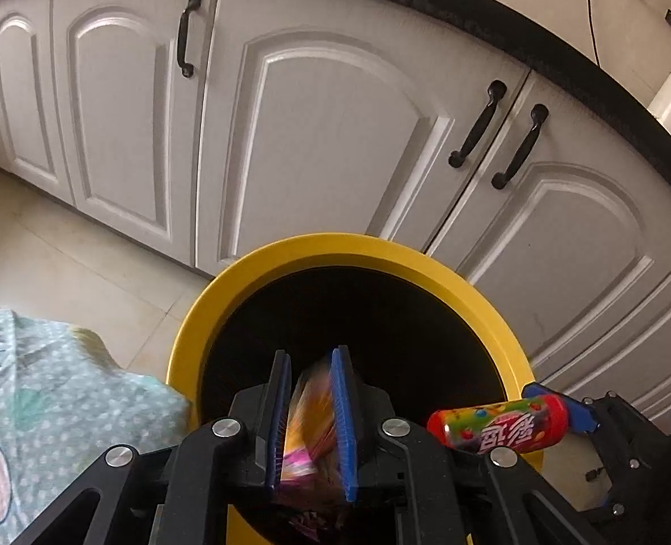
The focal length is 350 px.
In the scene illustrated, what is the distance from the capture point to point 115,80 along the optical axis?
0.443m

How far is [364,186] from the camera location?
47.8cm

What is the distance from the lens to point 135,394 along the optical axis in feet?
0.424

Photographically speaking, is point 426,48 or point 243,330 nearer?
point 243,330

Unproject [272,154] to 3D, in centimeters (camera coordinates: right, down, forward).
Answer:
(-8.9, -17.2, 48.3)

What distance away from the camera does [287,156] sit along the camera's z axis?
1.569 ft

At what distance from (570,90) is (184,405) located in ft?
1.516

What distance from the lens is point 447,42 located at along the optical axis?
1.032ft

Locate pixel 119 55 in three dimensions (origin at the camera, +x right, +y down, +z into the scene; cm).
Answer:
(-34.3, -36.2, 40.7)

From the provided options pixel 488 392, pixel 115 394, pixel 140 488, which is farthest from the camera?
pixel 488 392

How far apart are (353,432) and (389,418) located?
0.039 feet

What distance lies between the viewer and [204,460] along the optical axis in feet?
0.202

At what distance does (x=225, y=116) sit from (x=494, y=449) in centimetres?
50.9

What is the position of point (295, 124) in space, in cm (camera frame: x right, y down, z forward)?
(-5.2, -20.0, 44.1)

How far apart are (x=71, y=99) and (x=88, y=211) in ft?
1.036

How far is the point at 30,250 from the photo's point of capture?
0.698 metres

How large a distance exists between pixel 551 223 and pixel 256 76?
44.8 cm

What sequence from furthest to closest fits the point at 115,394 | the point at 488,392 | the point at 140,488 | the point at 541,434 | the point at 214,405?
the point at 488,392 > the point at 214,405 > the point at 541,434 > the point at 115,394 > the point at 140,488

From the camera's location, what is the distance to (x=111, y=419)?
111 millimetres

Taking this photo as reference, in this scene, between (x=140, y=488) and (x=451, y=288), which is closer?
(x=140, y=488)

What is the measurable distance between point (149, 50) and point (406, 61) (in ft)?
1.241

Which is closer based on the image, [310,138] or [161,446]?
[161,446]

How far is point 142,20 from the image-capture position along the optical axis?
361 mm
